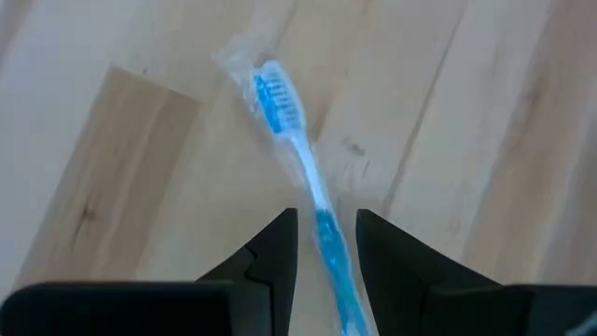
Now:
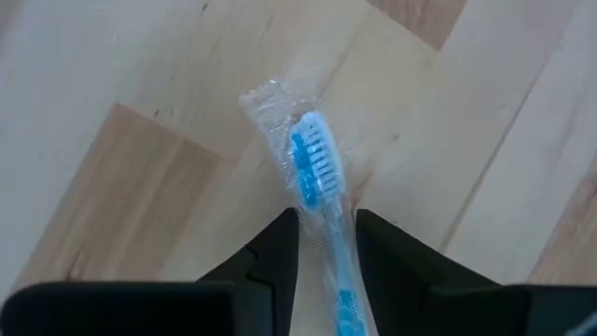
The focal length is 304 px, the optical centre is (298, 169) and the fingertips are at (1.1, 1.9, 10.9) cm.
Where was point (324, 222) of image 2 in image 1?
[292, 147]
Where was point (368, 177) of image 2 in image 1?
[326, 109]
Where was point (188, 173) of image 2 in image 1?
[175, 117]
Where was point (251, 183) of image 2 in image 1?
[227, 120]
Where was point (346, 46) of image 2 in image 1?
[292, 5]
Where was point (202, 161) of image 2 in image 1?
[186, 108]
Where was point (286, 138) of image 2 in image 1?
[252, 81]
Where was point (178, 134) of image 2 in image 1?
[164, 87]
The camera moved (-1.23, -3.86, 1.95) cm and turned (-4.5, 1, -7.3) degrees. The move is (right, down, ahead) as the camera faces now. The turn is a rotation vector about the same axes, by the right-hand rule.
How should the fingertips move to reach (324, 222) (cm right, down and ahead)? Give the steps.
In image 1: (292, 147)
Lens distortion: small
Corrected for the turn = (292, 147) rotated by (4.5, -1, 7.3) degrees = (291, 122)
Disparity in y = 122 - 222 = -100 px
Pixels from centre = 122 - 169 = -47 px
Depth = (focal length * move down - pixels from centre * move ahead) / disparity = (304 * (-3.86) - (-47) * 1.95) / (-100) = (-1173.44 - (-91.65)) / (-100) = -1081.79 / (-100) = 10.8 cm
Right of the camera = (x - centre x) * depth / focal length = (324 - 298) * 10.8 / 304 = 0.9 cm
Down from the camera = (y - centre y) * depth / focal length = (222 - 169) * 10.8 / 304 = 1.9 cm
Offset = (right, down, depth) - fingertips = (0.9, 1.9, 10.8) - (1.1, 1.9, 10.9) = (-0.2, 0.0, -0.1) cm
Between the fingers? yes
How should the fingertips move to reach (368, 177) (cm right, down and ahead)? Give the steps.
In image 1: (326, 109)
Lens distortion: small
Corrected for the turn = (326, 109) rotated by (4.5, -1, 7.3) degrees = (330, 88)
Disparity in y = 88 - 177 = -89 px
Pixels from centre = 88 - 169 = -81 px
Depth = (focal length * move down - pixels from centre * move ahead) / disparity = (304 * (-3.86) - (-81) * 1.95) / (-89) = (-1173.44 - (-157.95)) / (-89) = -1015.49 / (-89) = 11.4 cm
Right of the camera = (x - centre x) * depth / focal length = (368 - 298) * 11.4 / 304 = 2.6 cm
Down from the camera = (y - centre y) * depth / focal length = (177 - 169) * 11.4 / 304 = 0.3 cm
Offset = (right, down, depth) - fingertips = (2.6, 0.3, 11.4) - (1.1, 1.9, 10.9) = (1.5, -1.6, 0.5) cm
Between the fingers? maybe
